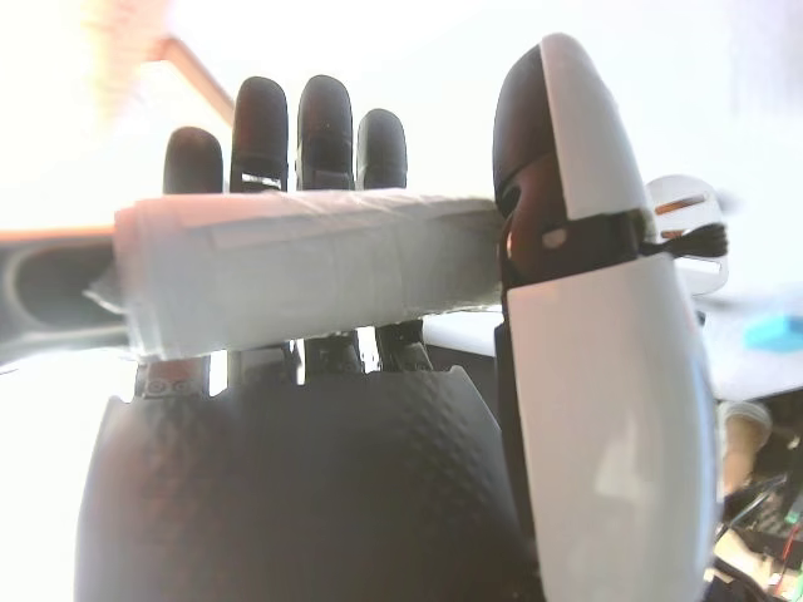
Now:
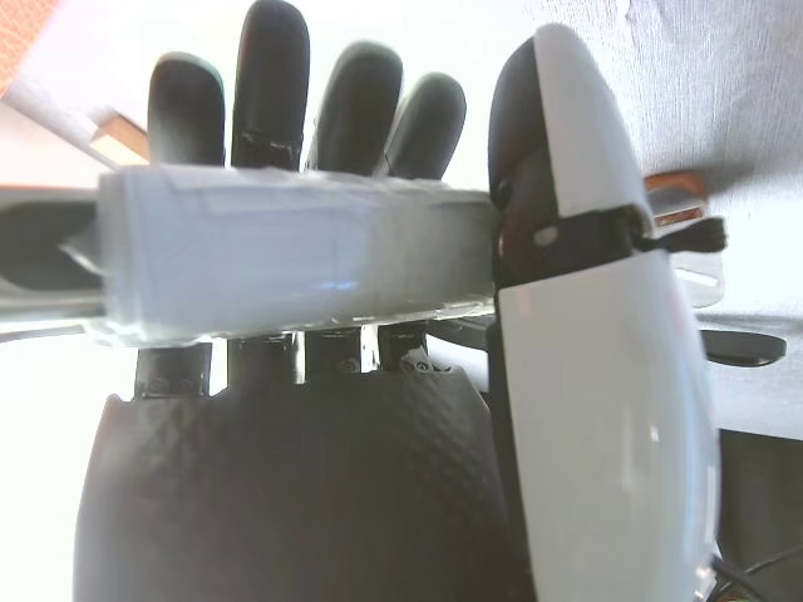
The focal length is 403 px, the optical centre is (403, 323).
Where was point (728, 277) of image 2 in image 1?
[682, 271]
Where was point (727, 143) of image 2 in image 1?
[726, 182]
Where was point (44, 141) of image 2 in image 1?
[55, 41]
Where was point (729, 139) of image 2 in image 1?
[729, 180]
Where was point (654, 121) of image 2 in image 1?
[687, 157]
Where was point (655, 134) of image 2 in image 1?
[683, 167]
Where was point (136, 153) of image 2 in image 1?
[189, 81]
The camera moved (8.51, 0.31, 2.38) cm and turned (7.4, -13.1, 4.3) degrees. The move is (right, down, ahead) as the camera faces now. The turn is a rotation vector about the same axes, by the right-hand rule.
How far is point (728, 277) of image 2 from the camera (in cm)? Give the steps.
Same point in image 1: (682, 271)
Lens distortion: too large to triangulate
Estimated depth ≈ 21.9 cm
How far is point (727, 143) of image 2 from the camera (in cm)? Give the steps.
Same point in image 1: (726, 182)
Lens distortion: too large to triangulate
Estimated depth ≈ 14.3 cm
